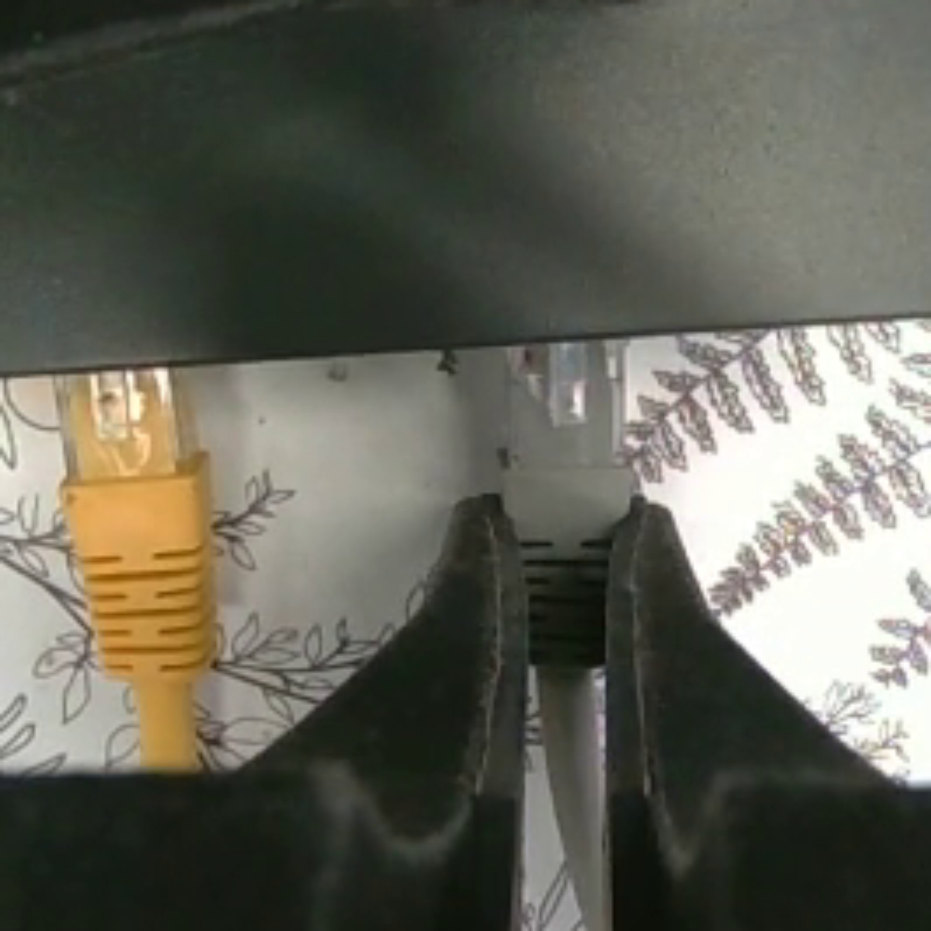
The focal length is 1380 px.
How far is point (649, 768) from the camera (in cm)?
7.9
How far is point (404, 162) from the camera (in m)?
0.120
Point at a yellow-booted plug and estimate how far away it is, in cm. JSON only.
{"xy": [141, 505], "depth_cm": 13.4}
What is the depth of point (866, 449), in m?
0.157
